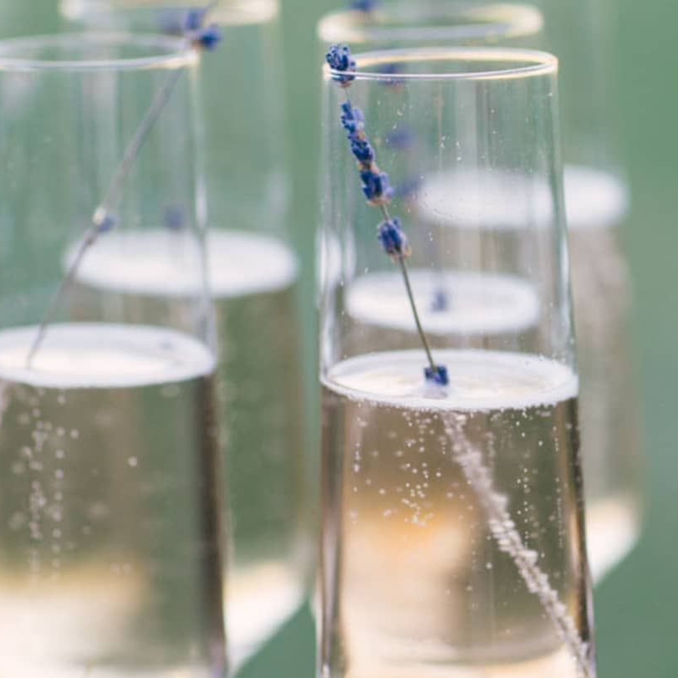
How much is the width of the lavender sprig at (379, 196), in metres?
0.006 m.

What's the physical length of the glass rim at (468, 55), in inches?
2.0 in.

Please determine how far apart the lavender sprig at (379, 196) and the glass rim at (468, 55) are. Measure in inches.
1.6 in.

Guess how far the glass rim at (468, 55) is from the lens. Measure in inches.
21.5 in.

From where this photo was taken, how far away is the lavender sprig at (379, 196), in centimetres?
52.9 cm.

